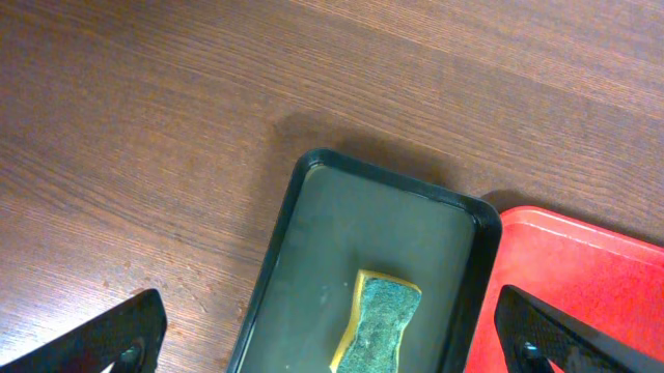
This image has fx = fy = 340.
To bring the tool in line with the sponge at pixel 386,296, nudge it right.
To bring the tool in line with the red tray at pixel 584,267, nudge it right.
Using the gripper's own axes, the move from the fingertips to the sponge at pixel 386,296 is 47 mm right, 142 mm down and 150 mm forward.
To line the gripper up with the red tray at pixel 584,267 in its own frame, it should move 250 mm right and 145 mm down.
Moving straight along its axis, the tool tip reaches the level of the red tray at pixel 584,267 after 191 mm.
